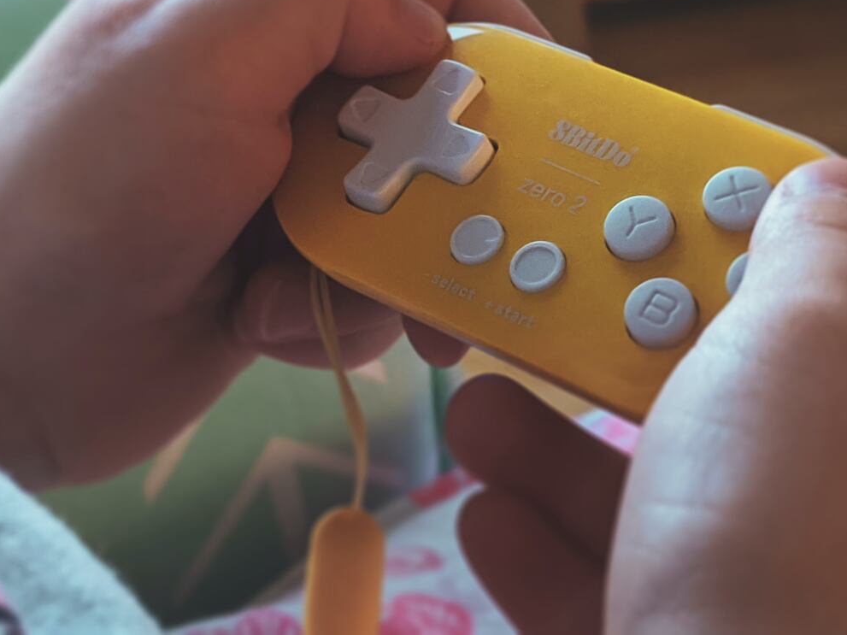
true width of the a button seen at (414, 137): 2 centimetres.
